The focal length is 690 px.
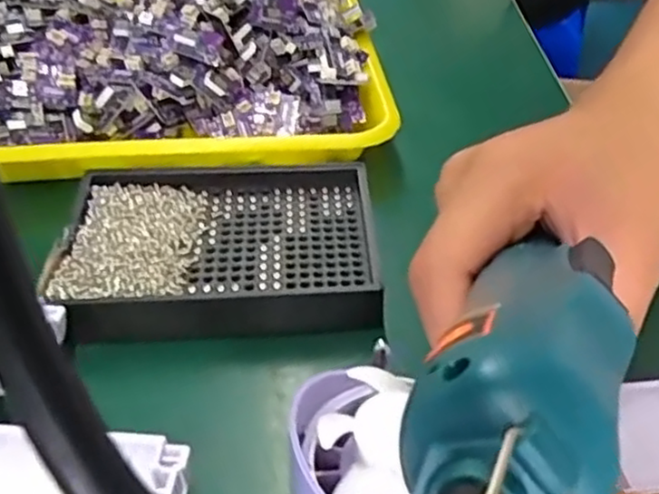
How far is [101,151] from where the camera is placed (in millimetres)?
346

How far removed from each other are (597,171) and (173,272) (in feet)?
0.588

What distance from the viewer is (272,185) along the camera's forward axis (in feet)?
1.143

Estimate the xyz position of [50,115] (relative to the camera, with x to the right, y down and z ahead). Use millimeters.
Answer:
(-155, -74, 397)

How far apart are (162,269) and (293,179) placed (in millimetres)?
82

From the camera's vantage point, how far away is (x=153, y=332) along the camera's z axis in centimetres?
29.1

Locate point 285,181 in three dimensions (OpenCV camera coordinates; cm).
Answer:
(-2.2, -3.3, 34.9)

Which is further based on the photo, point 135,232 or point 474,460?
point 135,232

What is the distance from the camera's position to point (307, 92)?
1.323ft

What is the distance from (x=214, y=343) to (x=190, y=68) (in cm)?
17.3

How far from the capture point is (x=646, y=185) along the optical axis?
23.1cm

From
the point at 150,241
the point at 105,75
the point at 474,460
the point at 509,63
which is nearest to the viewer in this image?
the point at 474,460

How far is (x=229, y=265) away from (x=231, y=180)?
0.056 m

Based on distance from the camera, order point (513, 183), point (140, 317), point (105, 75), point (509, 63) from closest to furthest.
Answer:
point (513, 183)
point (140, 317)
point (105, 75)
point (509, 63)

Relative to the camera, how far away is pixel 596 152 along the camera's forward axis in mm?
228

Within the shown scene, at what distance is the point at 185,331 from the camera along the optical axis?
293mm

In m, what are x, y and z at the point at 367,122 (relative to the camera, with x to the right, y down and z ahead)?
(0.021, -0.070, 0.381)

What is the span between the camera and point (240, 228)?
0.328m

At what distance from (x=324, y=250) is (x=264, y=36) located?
0.178 m

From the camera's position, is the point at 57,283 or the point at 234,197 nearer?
the point at 57,283

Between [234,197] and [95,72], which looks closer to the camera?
[234,197]

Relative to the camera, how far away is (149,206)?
0.333 meters

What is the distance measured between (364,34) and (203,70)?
0.114 meters
